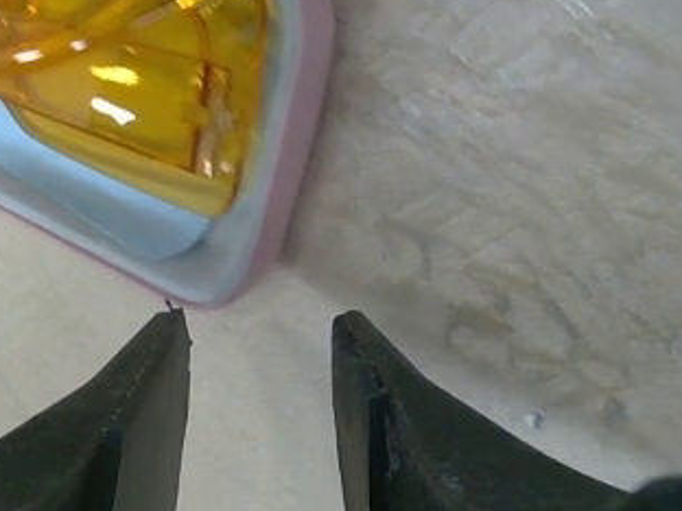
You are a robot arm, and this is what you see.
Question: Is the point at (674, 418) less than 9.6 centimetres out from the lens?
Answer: No.

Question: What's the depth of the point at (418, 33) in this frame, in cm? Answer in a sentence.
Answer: The point at (418, 33) lies at roughly 15 centimetres from the camera.

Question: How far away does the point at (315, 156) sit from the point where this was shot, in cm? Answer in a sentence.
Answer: From the viewpoint of this photo, the point at (315, 156) is 16 centimetres away.

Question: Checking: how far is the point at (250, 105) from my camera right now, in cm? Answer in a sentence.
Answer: The distance from the camera to the point at (250, 105) is 15 centimetres.

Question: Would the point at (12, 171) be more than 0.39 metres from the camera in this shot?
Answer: No.

